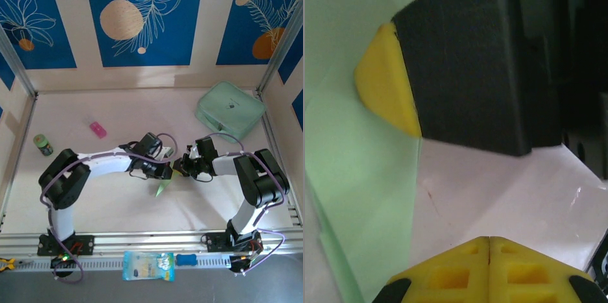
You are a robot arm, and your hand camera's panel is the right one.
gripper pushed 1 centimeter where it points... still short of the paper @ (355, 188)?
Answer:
yes
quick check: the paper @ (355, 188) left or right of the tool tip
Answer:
left
